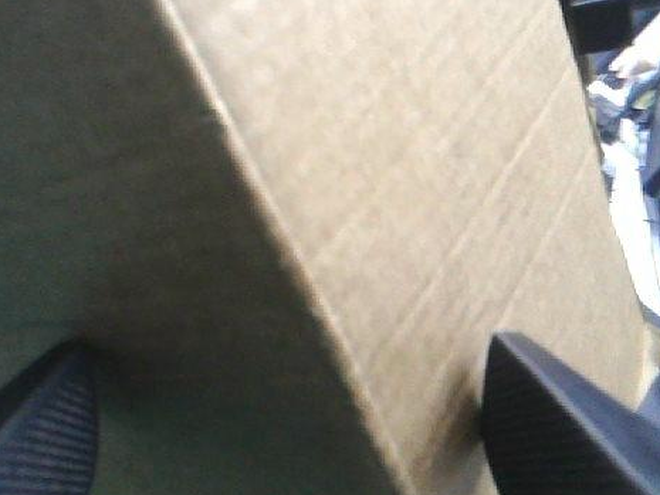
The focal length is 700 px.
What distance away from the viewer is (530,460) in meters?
0.102

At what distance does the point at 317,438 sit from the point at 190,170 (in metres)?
0.044

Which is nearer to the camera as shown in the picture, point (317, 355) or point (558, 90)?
point (317, 355)

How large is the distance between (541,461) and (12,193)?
8.3cm

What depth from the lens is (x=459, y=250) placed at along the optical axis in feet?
0.412

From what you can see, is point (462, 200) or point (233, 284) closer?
point (233, 284)

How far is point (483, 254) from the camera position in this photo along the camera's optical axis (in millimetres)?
134

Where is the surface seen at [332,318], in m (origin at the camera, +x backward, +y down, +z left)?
(-0.092, 0.009, 0.000)

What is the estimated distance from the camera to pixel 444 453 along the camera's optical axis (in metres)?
0.115

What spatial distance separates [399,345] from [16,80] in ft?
0.212

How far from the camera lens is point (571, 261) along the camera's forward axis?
178mm

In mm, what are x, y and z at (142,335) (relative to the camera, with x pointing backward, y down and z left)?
(-107, 13, 29)

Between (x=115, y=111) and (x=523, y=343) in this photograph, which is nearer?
(x=115, y=111)

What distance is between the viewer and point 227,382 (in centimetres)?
10.5

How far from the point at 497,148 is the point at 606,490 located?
7.8 centimetres

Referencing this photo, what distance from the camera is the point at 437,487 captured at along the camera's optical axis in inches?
4.40

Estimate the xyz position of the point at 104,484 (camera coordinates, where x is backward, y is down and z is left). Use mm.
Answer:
(-141, 47, 45)

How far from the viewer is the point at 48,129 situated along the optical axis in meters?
0.089

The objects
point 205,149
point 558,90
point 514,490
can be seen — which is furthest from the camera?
point 558,90

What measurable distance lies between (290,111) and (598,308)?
0.133 meters

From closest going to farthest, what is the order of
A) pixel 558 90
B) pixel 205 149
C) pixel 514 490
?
1. pixel 205 149
2. pixel 514 490
3. pixel 558 90

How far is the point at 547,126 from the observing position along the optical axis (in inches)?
6.77
